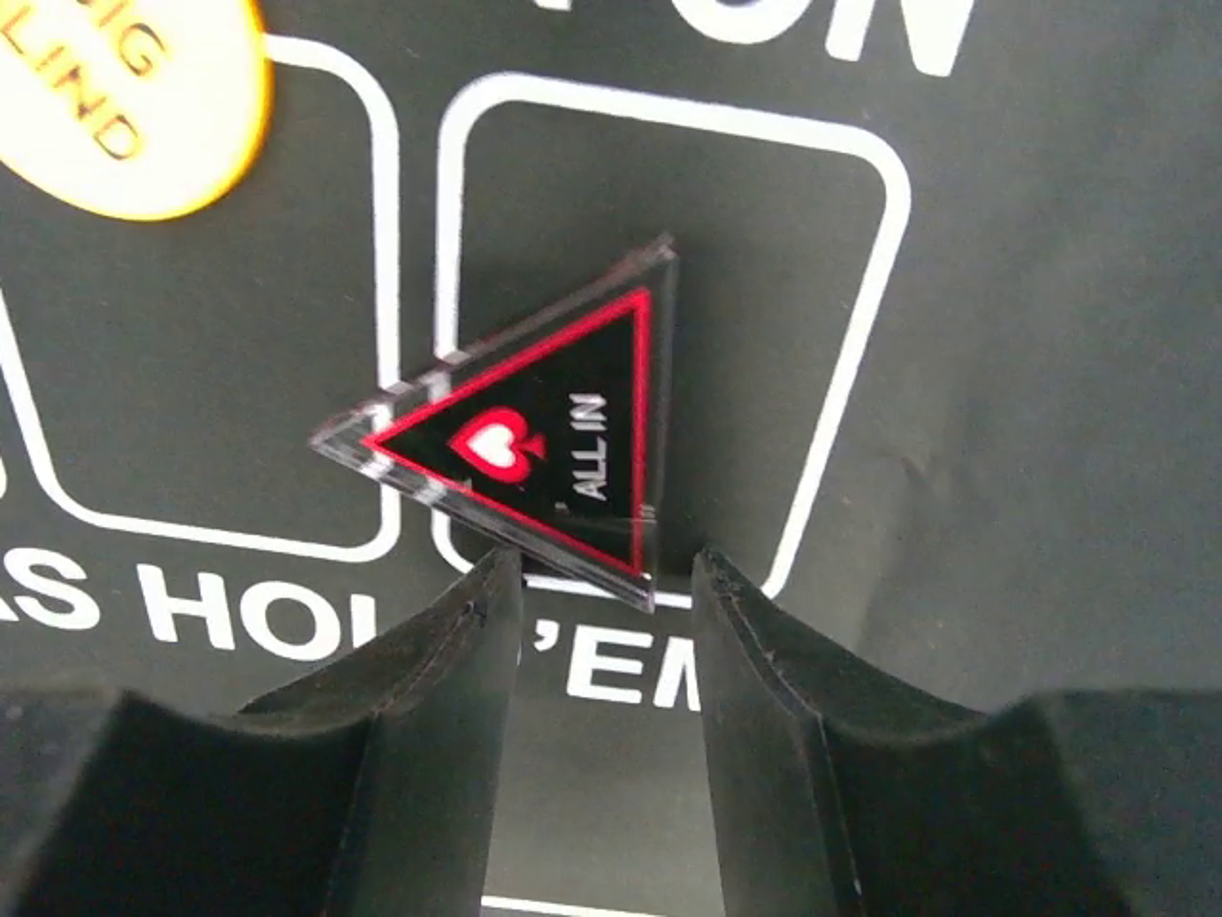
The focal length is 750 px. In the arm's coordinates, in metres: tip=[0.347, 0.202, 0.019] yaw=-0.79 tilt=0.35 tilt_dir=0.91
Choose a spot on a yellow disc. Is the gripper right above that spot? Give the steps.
Yellow disc: at (134, 100)
Spot straight below the gripper: (604, 565)
Offset right in the image ≈ -0.068 m
Offset up in the image ≈ 0.083 m
Image right, in the arm's axes = (cos(yaw), sin(yaw)) = (cos(-0.79), sin(-0.79)) = (0.704, -0.710)
Image up, in the arm's axes = (-sin(yaw), cos(yaw)) = (0.710, 0.704)
Move = offset right · image right + offset up · image up = -0.068 · (0.704, -0.710) + 0.083 · (0.710, 0.704) = (0.011, 0.107) m
New position = tip + move = (0.347, 0.202) + (0.011, 0.107) = (0.358, 0.309) m
Length of the move = √(0.011² + 0.107²) = 0.108 m
Lined up (within 0.02 m)? 0.108 ≥ 0.02, so no
